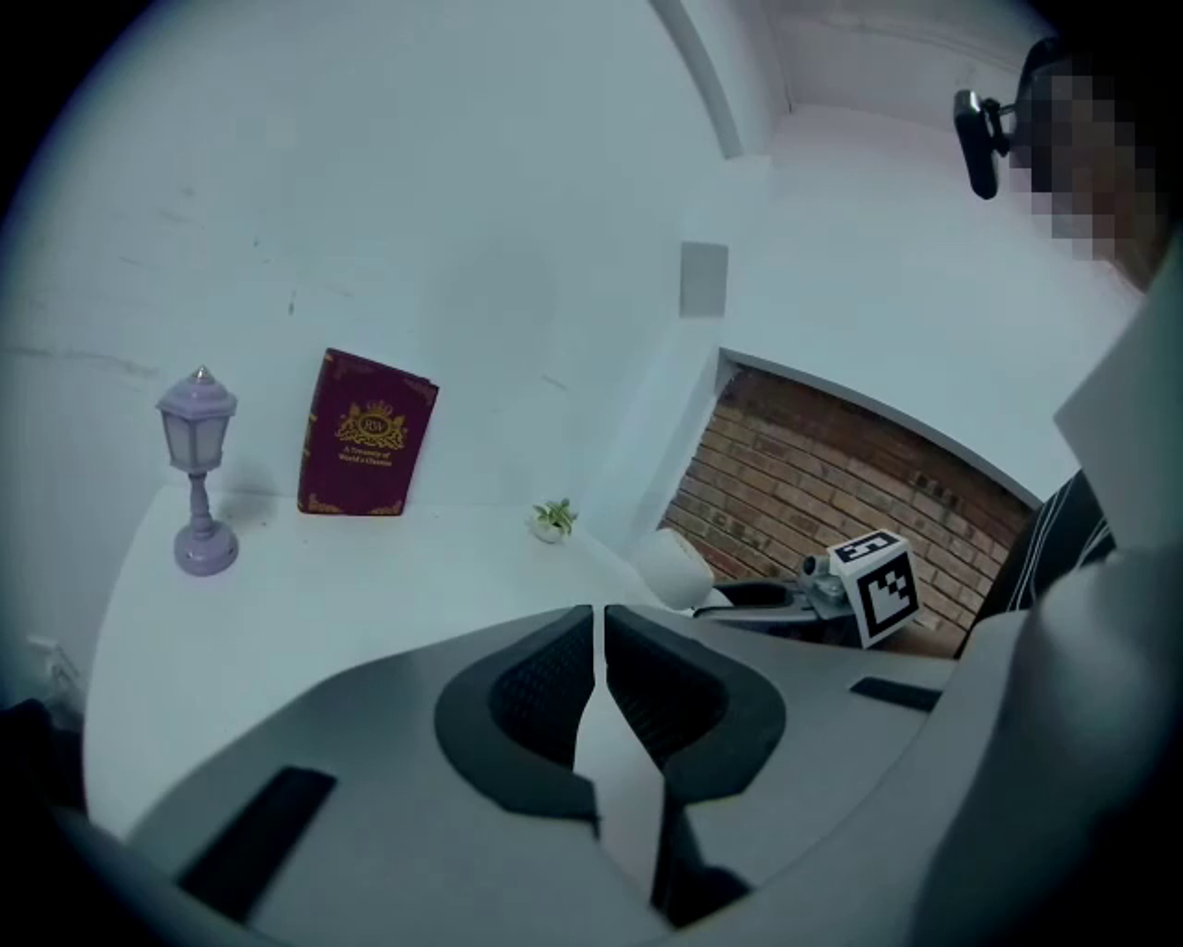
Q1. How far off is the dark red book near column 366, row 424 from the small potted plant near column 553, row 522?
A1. 359 mm

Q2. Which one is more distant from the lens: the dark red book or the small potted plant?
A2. the small potted plant

